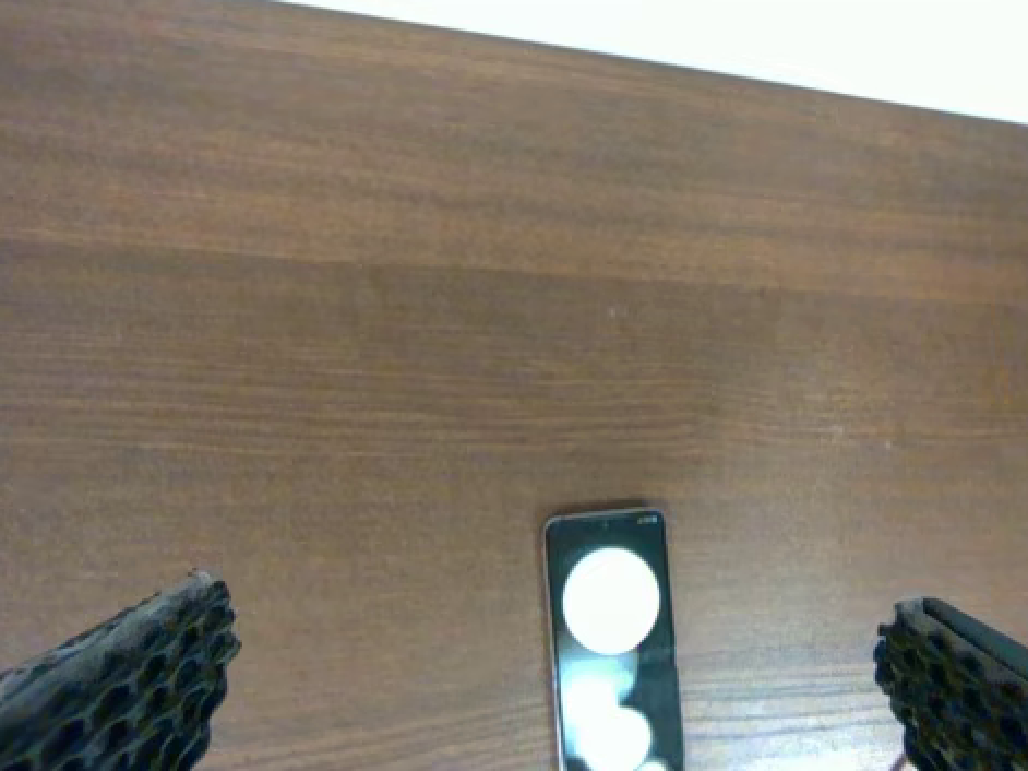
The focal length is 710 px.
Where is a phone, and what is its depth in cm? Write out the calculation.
Location: (603, 544)
Opposite edges: (551, 647), (673, 637)
Size in pixels = √((673 - 551)² + (647 - 637)²) = 122 px
Physical size ≈ 7.0 cm
Depth = focal length · physical size / size in pixels = 710 · 7.0 / 122 = 40.7 cm
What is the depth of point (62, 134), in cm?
35.1
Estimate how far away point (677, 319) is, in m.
0.44
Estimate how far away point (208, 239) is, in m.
0.36
